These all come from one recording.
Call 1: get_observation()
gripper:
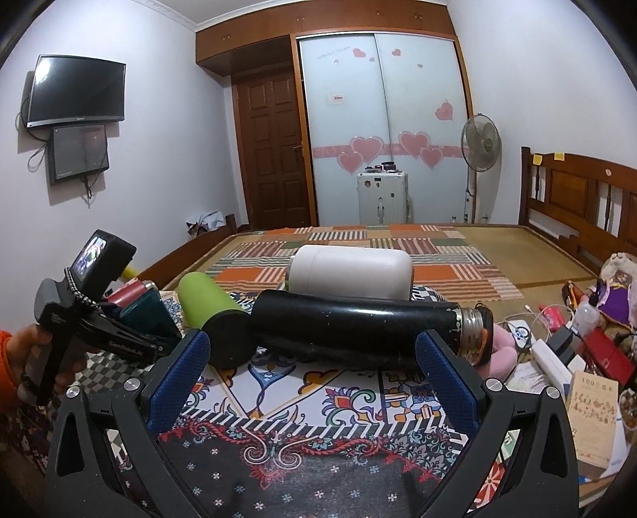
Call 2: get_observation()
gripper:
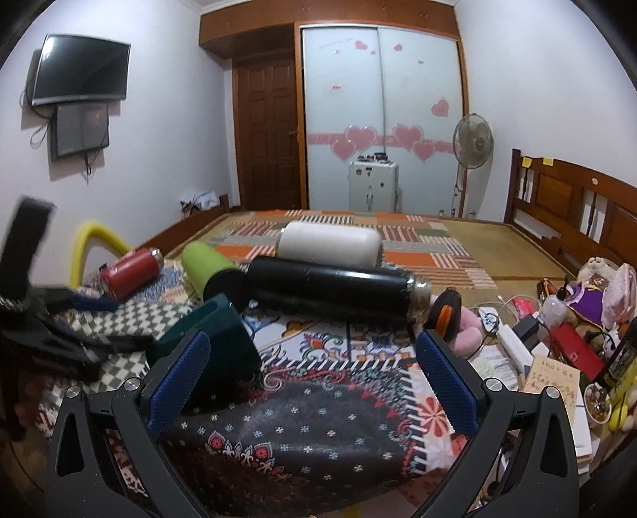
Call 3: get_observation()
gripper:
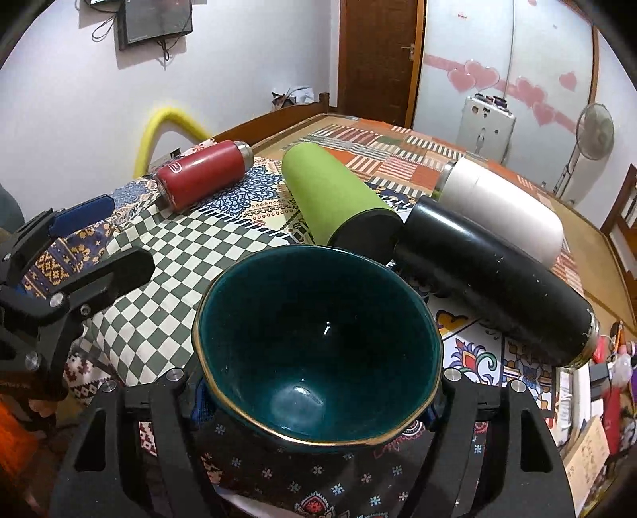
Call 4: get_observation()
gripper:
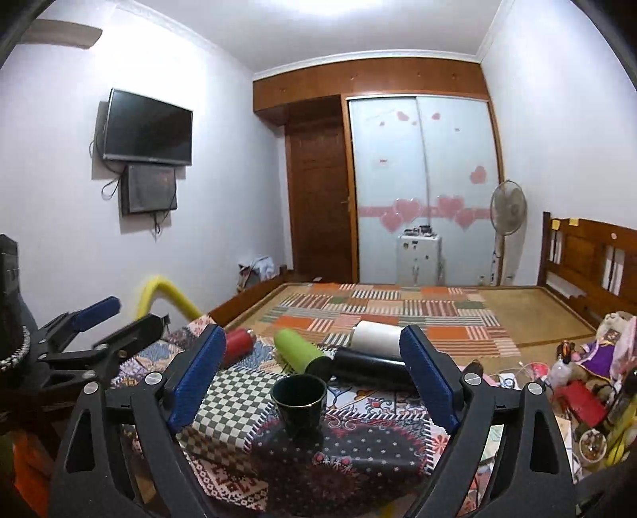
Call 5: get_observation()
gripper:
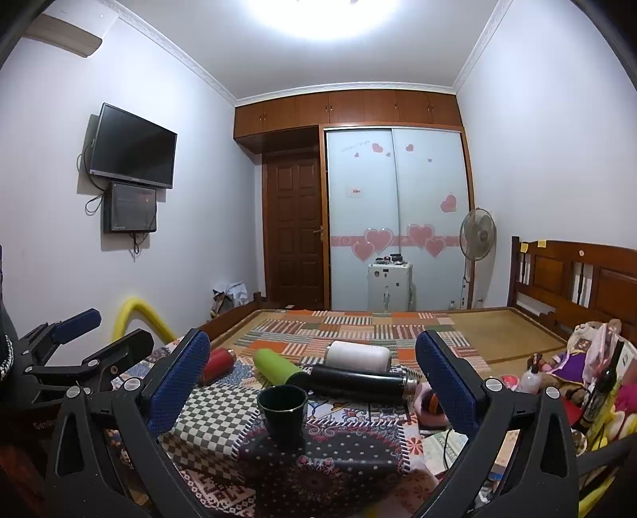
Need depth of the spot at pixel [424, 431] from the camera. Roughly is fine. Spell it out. one foot
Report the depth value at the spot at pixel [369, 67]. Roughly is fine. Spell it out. six feet
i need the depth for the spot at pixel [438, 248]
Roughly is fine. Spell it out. seven feet
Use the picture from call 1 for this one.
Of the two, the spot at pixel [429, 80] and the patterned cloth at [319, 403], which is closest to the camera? the patterned cloth at [319, 403]
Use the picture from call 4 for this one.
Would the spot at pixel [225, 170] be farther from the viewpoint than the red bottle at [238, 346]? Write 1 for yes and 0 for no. 1
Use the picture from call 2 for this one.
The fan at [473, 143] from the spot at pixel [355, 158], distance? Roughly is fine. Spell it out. three feet
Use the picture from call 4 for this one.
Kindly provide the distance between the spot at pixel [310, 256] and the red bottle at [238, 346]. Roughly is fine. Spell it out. nine feet
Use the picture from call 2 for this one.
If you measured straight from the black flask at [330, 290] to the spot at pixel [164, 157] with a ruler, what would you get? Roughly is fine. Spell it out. six feet
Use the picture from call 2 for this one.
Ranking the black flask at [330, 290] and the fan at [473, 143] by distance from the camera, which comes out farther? the fan
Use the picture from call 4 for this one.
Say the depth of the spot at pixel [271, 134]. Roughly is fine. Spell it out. nine feet
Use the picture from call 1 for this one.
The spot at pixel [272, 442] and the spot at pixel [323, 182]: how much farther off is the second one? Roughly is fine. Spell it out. six feet
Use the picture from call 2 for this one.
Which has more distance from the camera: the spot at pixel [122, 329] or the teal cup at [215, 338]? the spot at pixel [122, 329]
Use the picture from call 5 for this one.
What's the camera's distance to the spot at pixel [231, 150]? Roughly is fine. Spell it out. eight feet
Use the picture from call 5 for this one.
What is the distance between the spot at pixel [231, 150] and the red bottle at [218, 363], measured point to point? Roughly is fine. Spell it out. eight feet
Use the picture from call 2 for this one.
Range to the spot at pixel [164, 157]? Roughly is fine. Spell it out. five feet
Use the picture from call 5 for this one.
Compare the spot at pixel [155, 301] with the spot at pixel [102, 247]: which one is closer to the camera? the spot at pixel [102, 247]
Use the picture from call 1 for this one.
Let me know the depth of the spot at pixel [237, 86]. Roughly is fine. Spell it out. eight feet
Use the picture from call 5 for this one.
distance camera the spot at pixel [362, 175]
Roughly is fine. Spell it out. eight feet
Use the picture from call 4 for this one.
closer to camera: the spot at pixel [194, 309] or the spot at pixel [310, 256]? the spot at pixel [194, 309]
